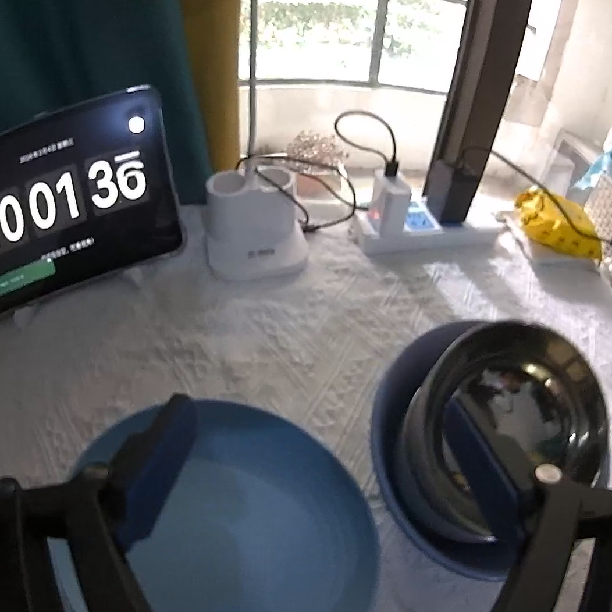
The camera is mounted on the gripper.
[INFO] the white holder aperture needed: 9.7 centimetres.
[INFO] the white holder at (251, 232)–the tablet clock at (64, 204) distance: 19.6 centimetres.
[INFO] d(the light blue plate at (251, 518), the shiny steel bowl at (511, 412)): 17.3 centimetres.
